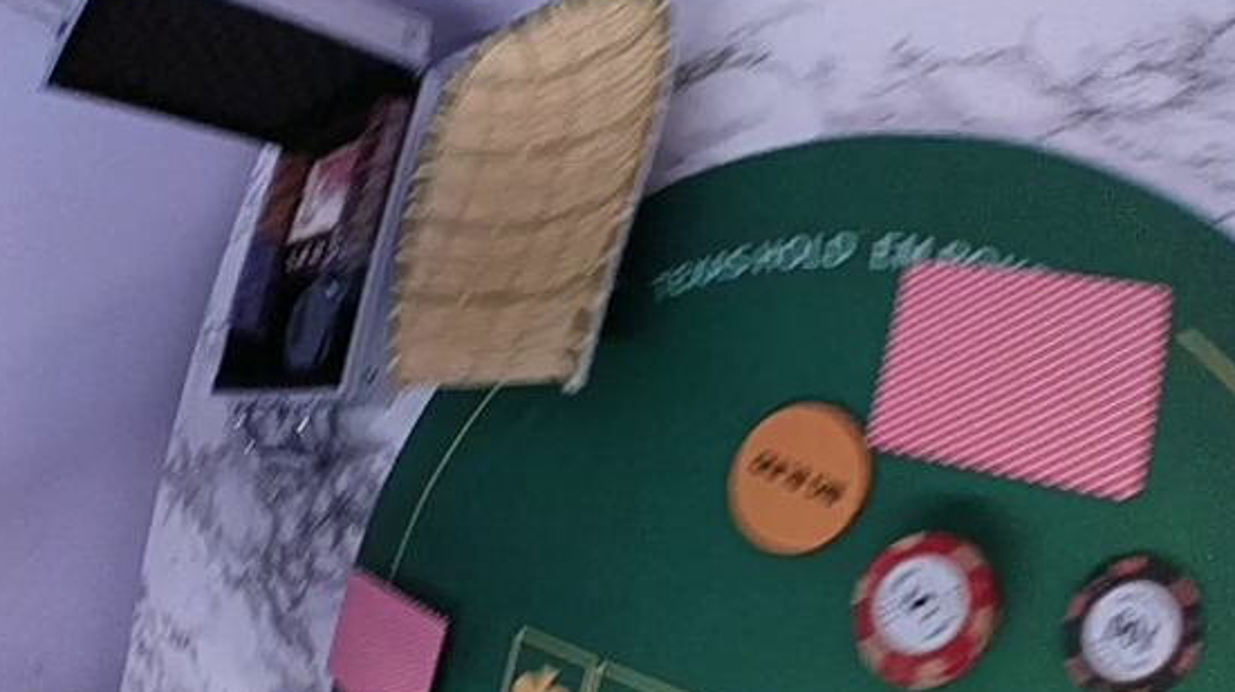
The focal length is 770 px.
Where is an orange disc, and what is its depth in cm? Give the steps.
Position in the image: (801, 478)
Opposite edges: (745, 534), (856, 423)
Size in pixels = √((856 - 745)² + (534 - 423)²) = 157 px
Physical size ≈ 5.3 cm
Distance = focal length · physical size / size in pixels = 770 · 5.3 / 157 = 26.0 cm
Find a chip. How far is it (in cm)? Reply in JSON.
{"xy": [929, 601], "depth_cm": 19.5}
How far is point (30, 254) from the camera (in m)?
0.58
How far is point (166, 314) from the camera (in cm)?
68.7
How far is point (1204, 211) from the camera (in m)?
0.18
